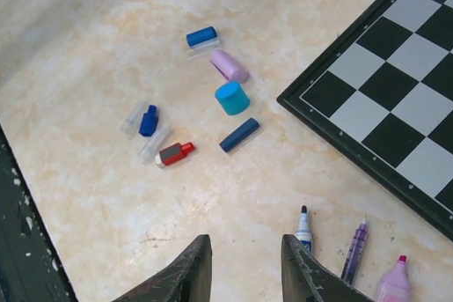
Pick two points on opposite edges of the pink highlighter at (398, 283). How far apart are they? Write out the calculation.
True span ≈ 2.0 cm
Opposite edges: (382, 278), (410, 288)
Span in pixels = √((410 − 382)² + (288 − 278)²) = 30 px
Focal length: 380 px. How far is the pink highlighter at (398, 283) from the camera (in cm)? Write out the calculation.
Distance from the camera = focal length × true span ÷ span in pixels = 380 × 2.0 ÷ 30 = 25.3 cm
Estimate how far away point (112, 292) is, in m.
0.356
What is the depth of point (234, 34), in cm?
41.5
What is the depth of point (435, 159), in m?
0.287
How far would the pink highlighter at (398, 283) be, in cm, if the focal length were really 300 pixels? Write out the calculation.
Distance from the camera = focal length × true span ÷ span in pixels = 300 × 2.0 ÷ 30 = 20.0 cm
